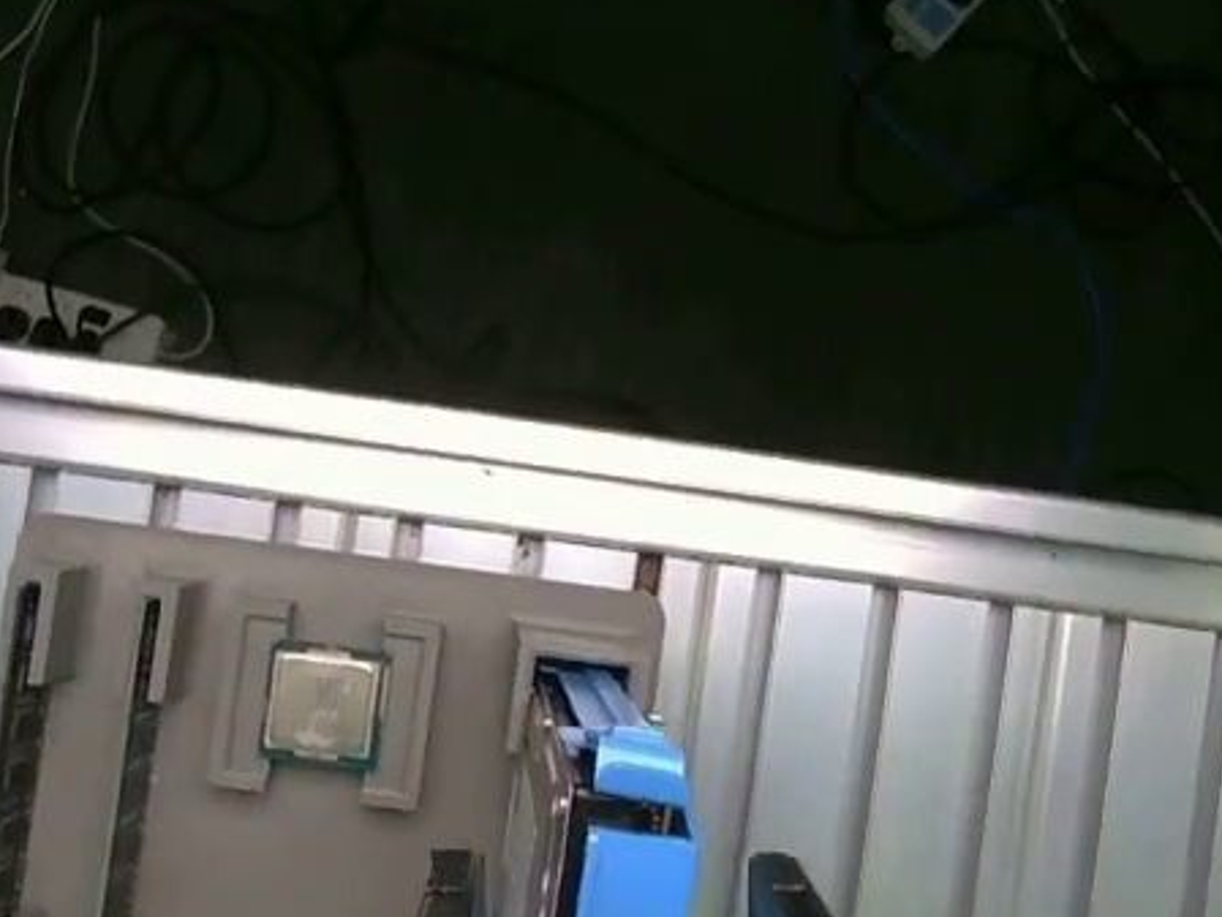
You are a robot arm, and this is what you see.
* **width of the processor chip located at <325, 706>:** 3.5 centimeters
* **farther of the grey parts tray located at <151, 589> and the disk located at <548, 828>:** the grey parts tray
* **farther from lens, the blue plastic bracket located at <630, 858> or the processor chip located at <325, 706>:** the processor chip
